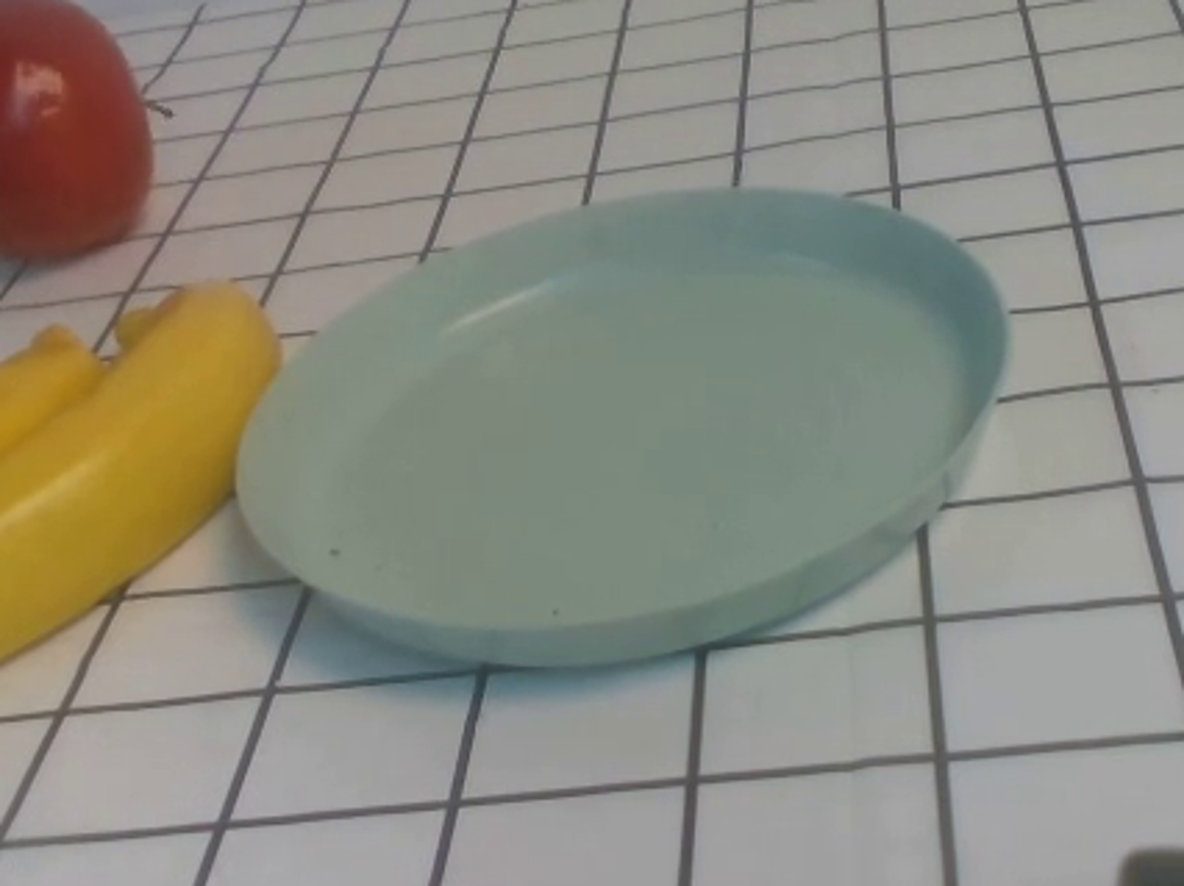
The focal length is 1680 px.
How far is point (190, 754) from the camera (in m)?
0.373
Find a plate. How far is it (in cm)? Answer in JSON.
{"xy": [623, 431], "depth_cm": 43.5}
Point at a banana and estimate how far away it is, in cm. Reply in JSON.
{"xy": [68, 515], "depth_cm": 40.1}
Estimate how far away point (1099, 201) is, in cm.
49.4
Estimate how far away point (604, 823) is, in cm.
33.4
